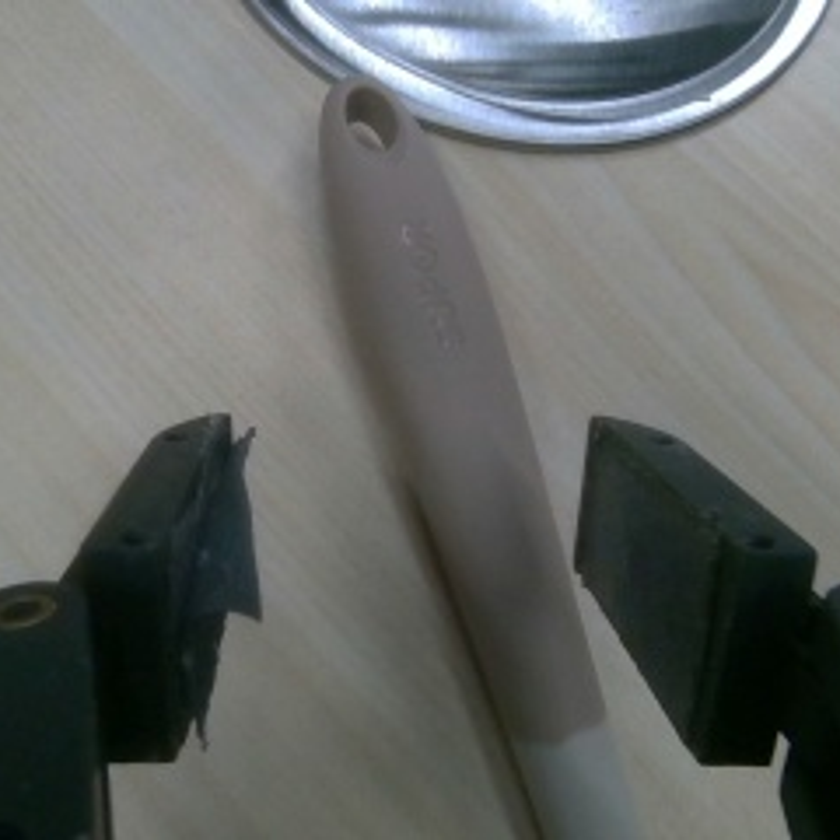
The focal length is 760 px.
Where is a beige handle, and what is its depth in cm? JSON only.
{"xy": [439, 330], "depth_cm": 13.7}
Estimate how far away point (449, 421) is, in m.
0.132
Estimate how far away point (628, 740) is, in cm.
12.9
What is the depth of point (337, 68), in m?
0.156
